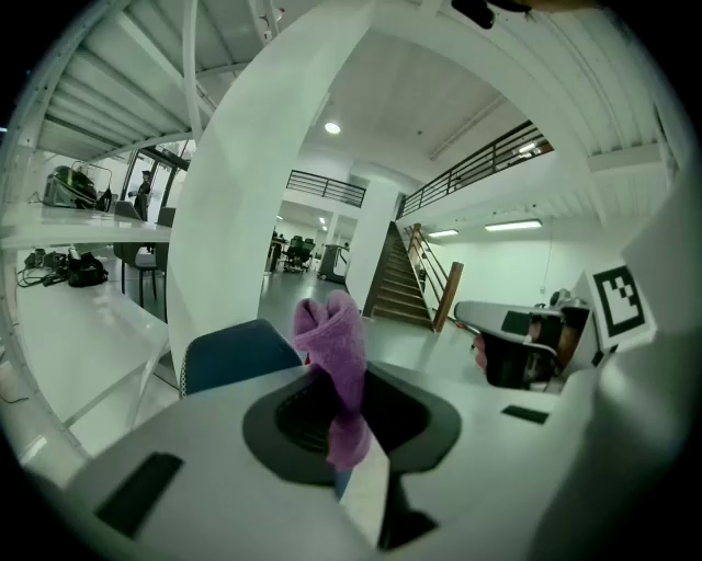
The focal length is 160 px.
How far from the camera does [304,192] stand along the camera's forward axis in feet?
15.774

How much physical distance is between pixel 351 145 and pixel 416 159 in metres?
2.052

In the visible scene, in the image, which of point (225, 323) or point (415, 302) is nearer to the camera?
point (225, 323)

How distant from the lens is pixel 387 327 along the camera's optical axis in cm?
228.9

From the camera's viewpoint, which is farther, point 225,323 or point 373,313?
point 373,313

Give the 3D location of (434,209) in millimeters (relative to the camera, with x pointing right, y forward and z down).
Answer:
(1968, 3373, -1608)

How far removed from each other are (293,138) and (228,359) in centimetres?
71.8

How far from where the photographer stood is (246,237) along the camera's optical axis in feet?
1.443

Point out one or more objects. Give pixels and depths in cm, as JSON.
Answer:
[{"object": "purple cloth", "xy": [335, 343], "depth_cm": 9.0}]

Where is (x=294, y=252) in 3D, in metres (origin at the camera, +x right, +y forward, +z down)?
(-1.463, 4.310, -0.740)

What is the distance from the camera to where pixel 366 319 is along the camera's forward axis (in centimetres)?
232.9

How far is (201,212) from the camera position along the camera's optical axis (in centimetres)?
31.2

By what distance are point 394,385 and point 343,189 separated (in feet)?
18.559

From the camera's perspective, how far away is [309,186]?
15.672ft

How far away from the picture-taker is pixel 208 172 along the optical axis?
297 mm

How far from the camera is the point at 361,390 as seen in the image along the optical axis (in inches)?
3.55

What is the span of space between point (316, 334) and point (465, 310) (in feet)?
0.568

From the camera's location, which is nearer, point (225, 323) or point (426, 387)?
point (426, 387)
